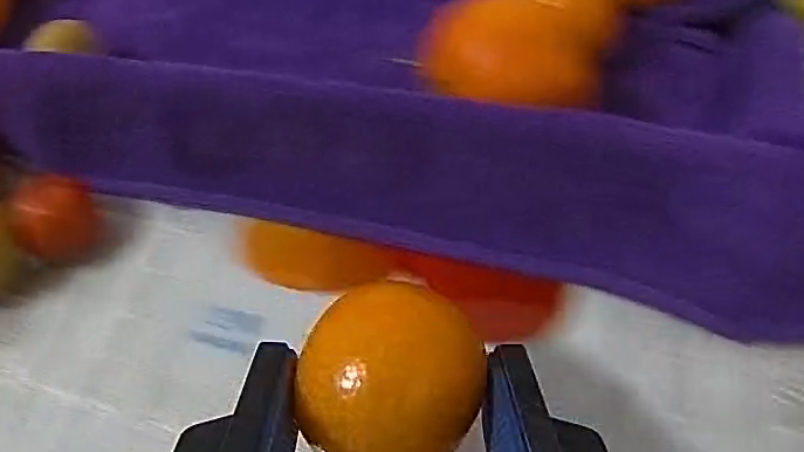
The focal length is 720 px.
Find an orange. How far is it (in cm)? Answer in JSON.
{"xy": [392, 364], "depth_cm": 10.5}
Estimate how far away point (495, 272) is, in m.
0.168
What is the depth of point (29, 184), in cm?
17.2
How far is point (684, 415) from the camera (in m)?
0.138
